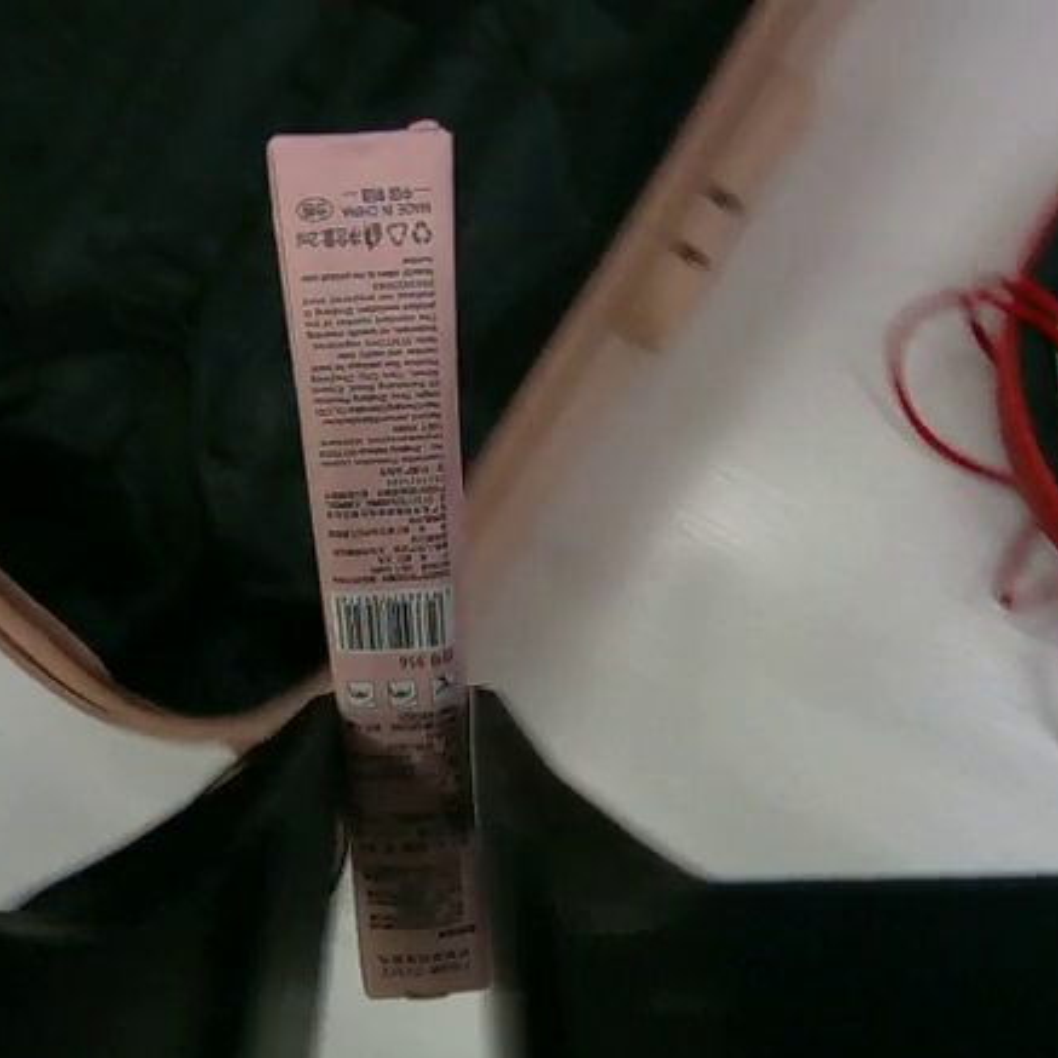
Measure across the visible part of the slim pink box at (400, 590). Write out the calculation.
True size ≈ 12.3 cm
Endpoints: (359, 135), (437, 995)
Size in the image = √((437 - 359)² + (995 - 135)²) = 864 px
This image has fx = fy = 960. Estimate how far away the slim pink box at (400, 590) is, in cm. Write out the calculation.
Distance from the camera = focal length × true size / size in the image = 960 × 12.3 / 864 = 13.7 cm
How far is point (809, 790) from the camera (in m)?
0.317
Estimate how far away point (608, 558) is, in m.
0.345
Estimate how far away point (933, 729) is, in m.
0.305
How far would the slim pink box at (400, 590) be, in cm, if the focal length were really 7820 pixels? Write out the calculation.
Distance from the camera = focal length × true size / size in the image = 7820 × 12.3 / 864 = 111.3 cm
